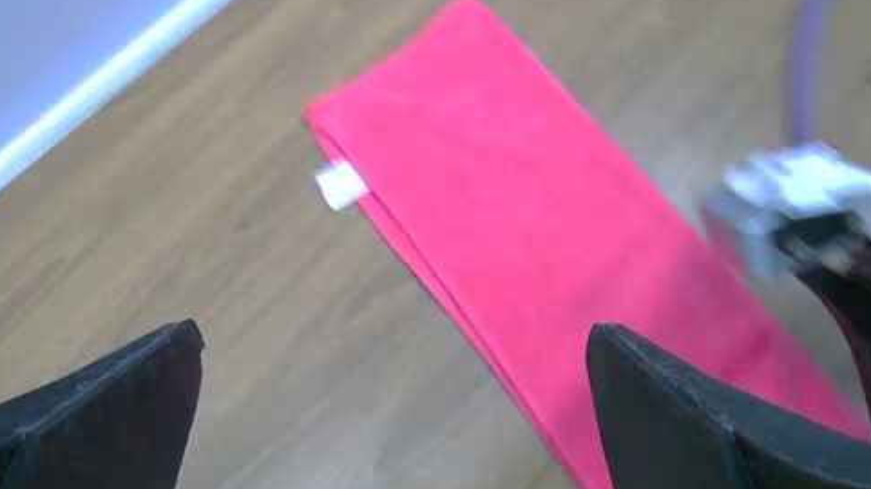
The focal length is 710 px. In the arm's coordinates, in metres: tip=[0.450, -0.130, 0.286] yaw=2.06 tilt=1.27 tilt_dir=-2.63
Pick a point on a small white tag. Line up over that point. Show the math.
Small white tag: pixel (341, 185)
Where the gripper would land: (447, 462)
Offset right in the picture ≈ -0.065 m
Offset up in the picture ≈ 0.172 m
Picture right, in the arm's axes = (cos(yaw), sin(yaw)) = (cos(2.06), sin(2.06)) = (-0.470, 0.883)
Picture up, in the arm's axes = (-sin(yaw), cos(yaw)) = (-0.883, -0.470)
Move = offset right × picture right + offset up × picture up = -0.065 × (-0.470, 0.883) + 0.172 × (-0.883, -0.470) = (-0.121, -0.138) m
Goal = tip + move = (0.450, -0.130) + (-0.121, -0.138) = (0.329, -0.268) m
Distance to move = √((-0.121)² + (-0.138)²) = 0.184 m
Lined up before the move (within 0.02 m)? 0.184 ≥ 0.02, so no
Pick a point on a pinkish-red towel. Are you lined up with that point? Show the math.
Pinkish-red towel: pixel (535, 230)
Where the gripper would land: (447, 462)
Offset right in the picture ≈ 0.057 m
Offset up in the picture ≈ 0.137 m
Picture right, in the arm's axes = (cos(yaw), sin(yaw)) = (cos(2.06), sin(2.06)) = (-0.470, 0.883)
Picture up, in the arm's axes = (-sin(yaw), cos(yaw)) = (-0.883, -0.470)
Move = offset right × picture right + offset up × picture up = 0.057 × (-0.470, 0.883) + 0.137 × (-0.883, -0.470) = (-0.148, -0.014) m
Goal = tip + move = (0.450, -0.130) + (-0.148, -0.014) = (0.302, -0.144) m
Distance to move = √((-0.148)² + (-0.014)²) = 0.149 m
Lined up (within 0.02 m)? 0.149 ≥ 0.02, so no
